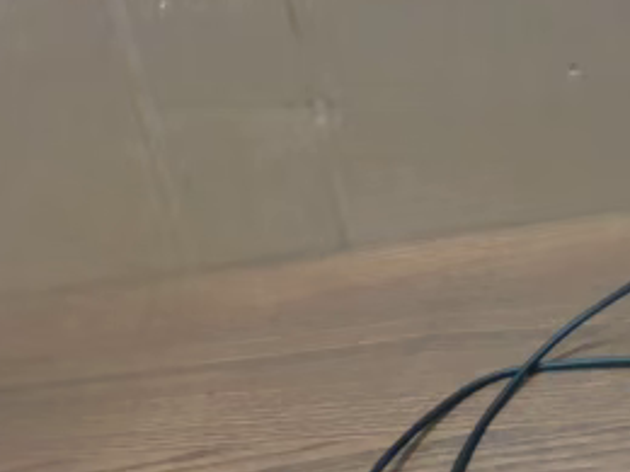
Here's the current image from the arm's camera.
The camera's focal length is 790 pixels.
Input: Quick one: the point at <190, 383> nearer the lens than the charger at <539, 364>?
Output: no
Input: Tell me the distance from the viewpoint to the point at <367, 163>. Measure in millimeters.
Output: The point at <367, 163> sits about 626 mm away.
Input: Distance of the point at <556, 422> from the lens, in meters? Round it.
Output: About 0.38 m from the camera.
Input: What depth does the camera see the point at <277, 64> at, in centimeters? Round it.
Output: Around 61 cm.
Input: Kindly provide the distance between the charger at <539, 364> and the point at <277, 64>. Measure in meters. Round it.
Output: About 0.31 m apart.
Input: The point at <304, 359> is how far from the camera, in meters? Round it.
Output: It's about 0.51 m away.
